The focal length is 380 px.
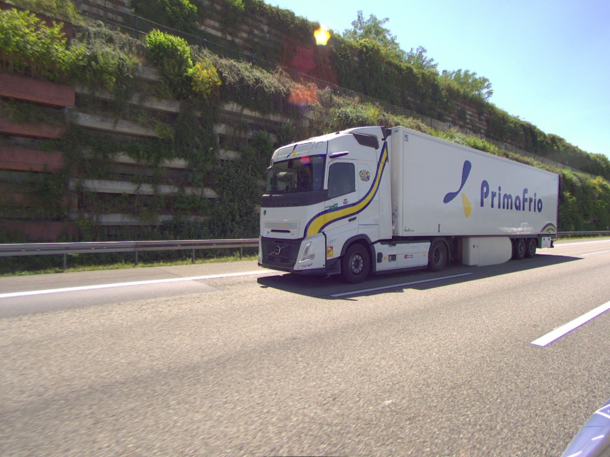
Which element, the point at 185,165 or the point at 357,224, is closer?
the point at 357,224

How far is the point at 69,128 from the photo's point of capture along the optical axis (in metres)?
13.9

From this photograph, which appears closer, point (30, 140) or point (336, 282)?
point (336, 282)

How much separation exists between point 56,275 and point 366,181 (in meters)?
8.23

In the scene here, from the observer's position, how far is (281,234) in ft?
32.6

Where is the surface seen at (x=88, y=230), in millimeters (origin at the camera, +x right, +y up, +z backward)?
(-8021, -89, -13981)

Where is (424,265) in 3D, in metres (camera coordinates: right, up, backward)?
(3.50, -1.05, -11.10)

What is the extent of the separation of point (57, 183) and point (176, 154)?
471 centimetres

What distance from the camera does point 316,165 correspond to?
11.3m

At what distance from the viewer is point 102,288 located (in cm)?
803

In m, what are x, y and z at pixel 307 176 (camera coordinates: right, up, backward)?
(0.08, 1.50, -11.26)

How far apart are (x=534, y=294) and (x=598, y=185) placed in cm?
7049

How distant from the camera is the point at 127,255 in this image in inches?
542

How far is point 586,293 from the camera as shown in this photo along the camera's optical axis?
803 centimetres

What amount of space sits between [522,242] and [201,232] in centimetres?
1366

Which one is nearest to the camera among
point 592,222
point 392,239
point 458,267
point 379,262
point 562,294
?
point 562,294

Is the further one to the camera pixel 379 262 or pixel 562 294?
pixel 379 262

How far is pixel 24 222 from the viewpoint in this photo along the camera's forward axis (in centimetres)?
1278

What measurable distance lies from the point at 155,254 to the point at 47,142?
5287 mm

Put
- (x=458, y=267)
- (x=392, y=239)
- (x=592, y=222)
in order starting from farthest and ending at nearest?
1. (x=592, y=222)
2. (x=458, y=267)
3. (x=392, y=239)

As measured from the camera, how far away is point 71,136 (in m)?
14.0

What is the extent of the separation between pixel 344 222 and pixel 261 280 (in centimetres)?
244

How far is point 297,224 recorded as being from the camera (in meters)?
9.41
